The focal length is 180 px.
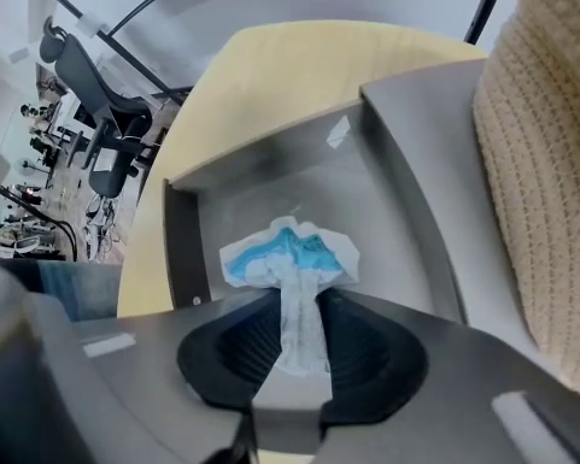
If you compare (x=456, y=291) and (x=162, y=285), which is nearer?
(x=456, y=291)

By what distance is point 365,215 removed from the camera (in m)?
0.13

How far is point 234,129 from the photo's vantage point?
0.17 m

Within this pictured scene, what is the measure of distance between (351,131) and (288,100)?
0.288 ft

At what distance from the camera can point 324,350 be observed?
101 millimetres

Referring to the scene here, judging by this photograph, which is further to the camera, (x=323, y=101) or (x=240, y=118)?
(x=240, y=118)

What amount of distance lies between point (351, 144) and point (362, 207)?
0.05 metres

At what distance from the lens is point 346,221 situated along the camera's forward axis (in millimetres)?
132

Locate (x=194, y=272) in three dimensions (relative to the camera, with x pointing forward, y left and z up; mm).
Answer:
(154, 84, -37)

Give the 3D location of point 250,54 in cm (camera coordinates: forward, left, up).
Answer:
(18.3, 6.3, 24.3)

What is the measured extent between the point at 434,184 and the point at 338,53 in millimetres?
197

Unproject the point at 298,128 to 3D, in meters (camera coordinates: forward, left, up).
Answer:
(0.110, -0.005, 0.070)

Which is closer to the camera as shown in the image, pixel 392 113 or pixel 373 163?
pixel 392 113

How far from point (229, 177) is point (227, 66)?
0.20m

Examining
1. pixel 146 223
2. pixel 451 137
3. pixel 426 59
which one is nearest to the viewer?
pixel 451 137

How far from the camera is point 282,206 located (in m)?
0.15

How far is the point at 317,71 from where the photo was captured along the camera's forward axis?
0.495 feet

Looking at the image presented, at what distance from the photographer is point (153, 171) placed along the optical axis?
0.686 ft

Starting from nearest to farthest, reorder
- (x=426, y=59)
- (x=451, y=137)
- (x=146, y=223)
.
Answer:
(x=451, y=137) < (x=426, y=59) < (x=146, y=223)

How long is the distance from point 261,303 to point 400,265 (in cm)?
9.8

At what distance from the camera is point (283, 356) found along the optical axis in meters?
0.10

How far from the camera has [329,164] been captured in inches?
5.40

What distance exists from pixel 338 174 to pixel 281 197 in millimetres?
50
